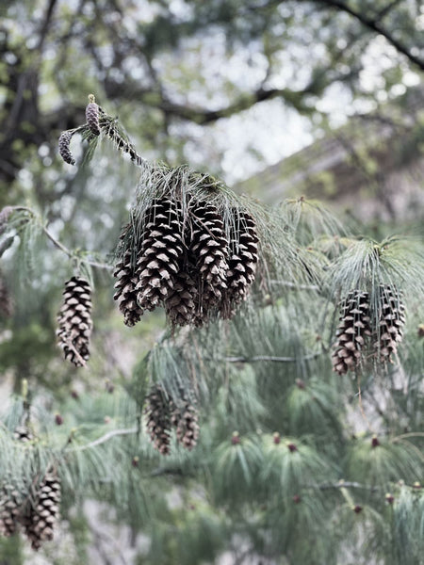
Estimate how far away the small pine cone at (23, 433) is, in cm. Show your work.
Edge pixels: (14, 435), (32, 435)
Physical span: about 4.2 cm
Span in the image = 32 - 14 = 18 px
Focal length: about 690 px
Distance = focal length * physical span / span in the image = 690 * 4.2 / 18 = 161.0 cm
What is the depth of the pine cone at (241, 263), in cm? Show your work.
Edge pixels: (244, 211), (229, 316)
Physical span: about 16.5 cm
Span in the image = sqrt((244 - 229)^2 + (316 - 211)^2) = 106 px
Distance = focal length * physical span / span in the image = 690 * 16.5 / 106 = 107.4 cm
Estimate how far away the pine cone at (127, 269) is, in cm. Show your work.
Edge pixels: (122, 232), (135, 325)
Physical span: about 13.9 cm
Span in the image = sqrt((135 - 122)^2 + (325 - 232)^2) = 94 px
Distance = focal length * physical span / span in the image = 690 * 13.9 / 94 = 102.0 cm
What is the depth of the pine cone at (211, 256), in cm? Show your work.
Edge pixels: (204, 201), (204, 313)
Physical span: about 16.4 cm
Span in the image = 313 - 201 = 112 px
Distance = focal length * physical span / span in the image = 690 * 16.4 / 112 = 101.0 cm
